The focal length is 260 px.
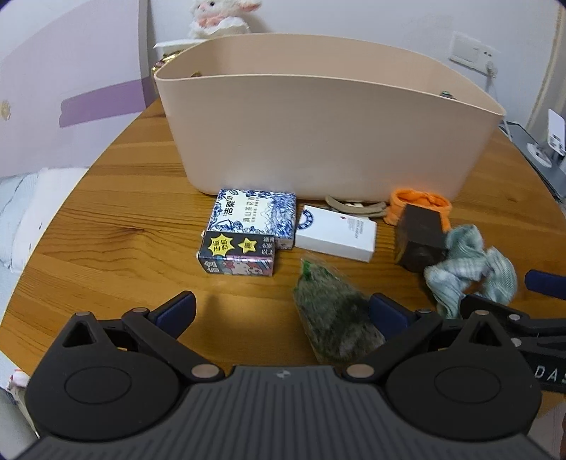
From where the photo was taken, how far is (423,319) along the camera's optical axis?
3.37 inches

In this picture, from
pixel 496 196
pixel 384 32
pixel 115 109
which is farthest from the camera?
pixel 115 109

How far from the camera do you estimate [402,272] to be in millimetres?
193

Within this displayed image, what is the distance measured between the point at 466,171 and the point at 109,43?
79.7 cm

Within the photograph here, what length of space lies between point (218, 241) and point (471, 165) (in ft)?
0.726

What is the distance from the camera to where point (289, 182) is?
209mm

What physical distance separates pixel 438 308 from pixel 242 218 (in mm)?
161

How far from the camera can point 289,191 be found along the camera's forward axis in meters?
0.218

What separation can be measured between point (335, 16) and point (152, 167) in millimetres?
552

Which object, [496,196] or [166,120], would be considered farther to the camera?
[166,120]

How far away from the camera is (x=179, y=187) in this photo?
0.826ft

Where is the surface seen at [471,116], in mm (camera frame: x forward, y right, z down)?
(144, 137, -83)

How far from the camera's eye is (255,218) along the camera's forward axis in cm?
19.5

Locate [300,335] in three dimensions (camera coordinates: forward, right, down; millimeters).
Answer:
(162, 11, 68)

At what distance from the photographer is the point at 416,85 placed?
289mm

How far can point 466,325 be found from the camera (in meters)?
0.074

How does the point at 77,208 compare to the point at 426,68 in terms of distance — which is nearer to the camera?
the point at 77,208

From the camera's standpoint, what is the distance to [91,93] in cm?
52.7

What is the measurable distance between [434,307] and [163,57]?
589 millimetres

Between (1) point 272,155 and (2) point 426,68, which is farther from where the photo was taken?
(2) point 426,68

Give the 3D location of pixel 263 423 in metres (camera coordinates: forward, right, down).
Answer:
(0.043, -0.004, 0.039)

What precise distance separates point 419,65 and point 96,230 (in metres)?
0.432

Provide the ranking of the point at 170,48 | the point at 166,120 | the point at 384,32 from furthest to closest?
the point at 384,32 > the point at 170,48 > the point at 166,120
